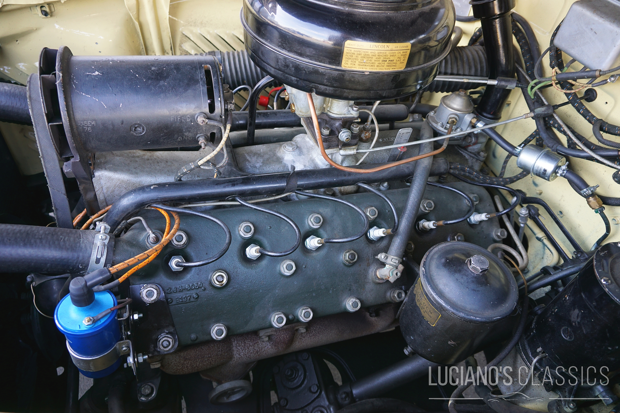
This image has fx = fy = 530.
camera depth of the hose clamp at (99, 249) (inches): 23
